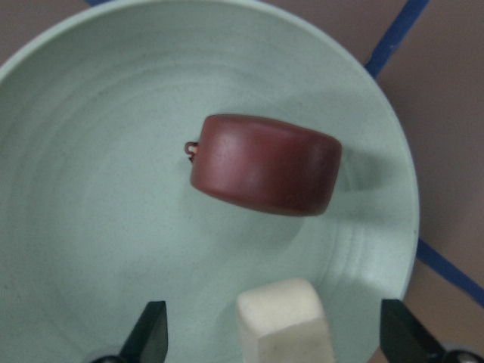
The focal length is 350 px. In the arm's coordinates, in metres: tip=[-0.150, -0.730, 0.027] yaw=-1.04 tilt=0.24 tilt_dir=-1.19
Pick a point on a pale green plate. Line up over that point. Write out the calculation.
Pale green plate: pixel (84, 227)
Going straight down, the gripper lands at: (271, 308)
Gap right in the image ≈ -0.079 m
Gap up in the image ≈ 0.041 m
Image right, in the arm's axes = (cos(yaw), sin(yaw)) = (cos(-1.04), sin(-1.04)) = (0.506, -0.862)
Image up, in the arm's axes = (-sin(yaw), cos(yaw)) = (0.862, 0.506)
Move = gap right × image right + gap up × image up = -0.079 × (0.506, -0.862) + 0.041 × (0.862, 0.506) = (-0.005, 0.089) m
Goal = tip + move = (-0.150, -0.730) + (-0.005, 0.089) = (-0.155, -0.641) m
Distance to move = √((-0.005)² + 0.089²) = 0.089 m
Already lined up (within 0.02 m)? 0.089 ≥ 0.02, so no
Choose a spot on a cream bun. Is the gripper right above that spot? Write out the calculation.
Cream bun: pixel (286, 321)
Going straight down, the gripper lands at: (271, 308)
Gap right in the image ≈ -0.001 m
Gap up in the image ≈ 0.006 m, ignoring height (the point only appears below the landing spot because of the viewpoint)
Image right, in the arm's axes = (cos(yaw), sin(yaw)) = (cos(-1.04), sin(-1.04)) = (0.506, -0.862)
Image up, in the arm's axes = (-sin(yaw), cos(yaw)) = (0.862, 0.506)
Move = gap right × image right + gap up × image up = -0.001 × (0.506, -0.862) + 0.006 × (0.862, 0.506) = (0.005, 0.004) m
Goal = tip + move = (-0.150, -0.730) + (0.005, 0.004) = (-0.145, -0.726) m
Distance to move = √(0.005² + 0.004²) = 0.006 m
Lined up (within 0.02 m)? 0.006 < 0.02, so yes
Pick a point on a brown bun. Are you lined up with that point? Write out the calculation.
Brown bun: pixel (265, 164)
Going straight down, the gripper lands at: (271, 308)
Gap right in the image ≈ -0.010 m
Gap up in the image ≈ 0.068 m
Image right, in the arm's axes = (cos(yaw), sin(yaw)) = (cos(-1.04), sin(-1.04)) = (0.506, -0.862)
Image up, in the arm's axes = (-sin(yaw), cos(yaw)) = (0.862, 0.506)
Move = gap right × image right + gap up × image up = -0.010 × (0.506, -0.862) + 0.068 × (0.862, 0.506) = (0.054, 0.043) m
Goal = tip + move = (-0.150, -0.730) + (0.054, 0.043) = (-0.096, -0.687) m
Distance to move = √(0.054² + 0.043²) = 0.069 m
Lined up (within 0.02 m)? 0.069 ≥ 0.02, so no
